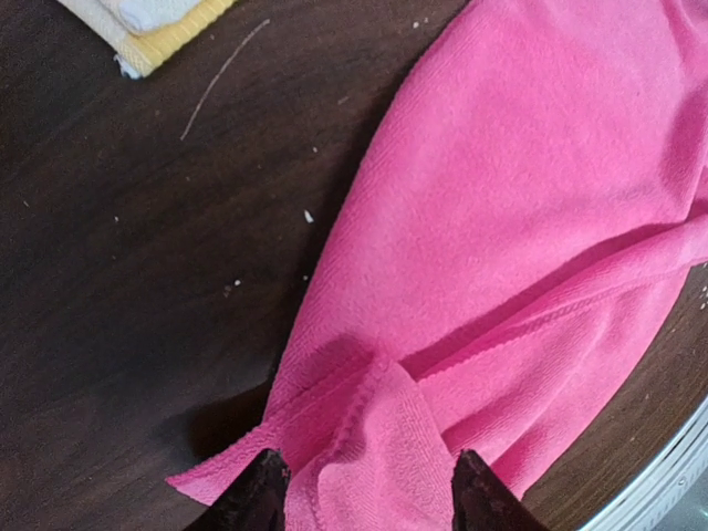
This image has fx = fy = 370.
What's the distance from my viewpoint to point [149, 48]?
about 9.8 centimeters
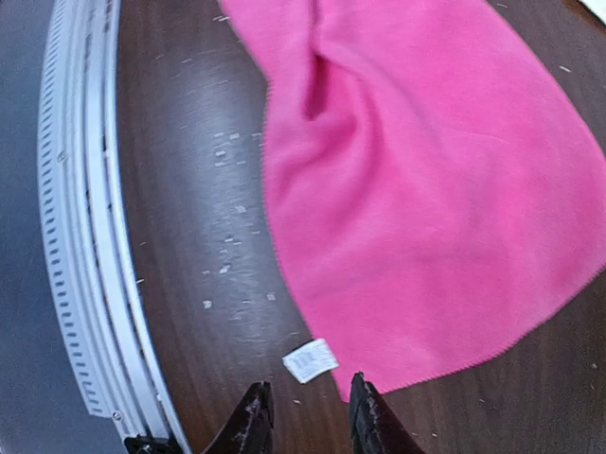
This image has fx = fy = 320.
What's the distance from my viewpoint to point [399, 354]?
about 21.5 centimeters
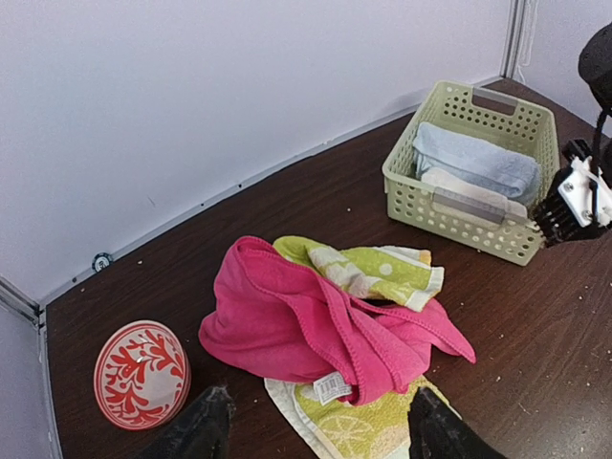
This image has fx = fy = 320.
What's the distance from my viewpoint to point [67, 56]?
about 25.8 centimeters
